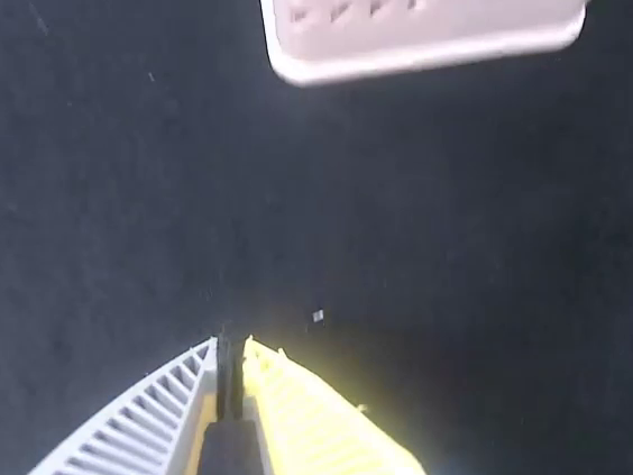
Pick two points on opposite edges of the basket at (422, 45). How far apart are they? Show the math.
Actual size ≈ 13.7 cm
Edge pixels: (266, 43), (571, 43)
Size in pixels = 571 - 266 = 305 px
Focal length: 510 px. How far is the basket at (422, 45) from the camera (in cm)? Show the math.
Distance = focal length * actual size / size in pixels = 510 * 13.7 / 305 = 22.9 cm
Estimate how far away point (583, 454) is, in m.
0.170
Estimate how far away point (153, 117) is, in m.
0.236
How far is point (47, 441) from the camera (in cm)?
18.6
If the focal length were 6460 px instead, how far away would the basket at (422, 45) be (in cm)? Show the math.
Distance = focal length * actual size / size in pixels = 6460 * 13.7 / 305 = 290.2 cm
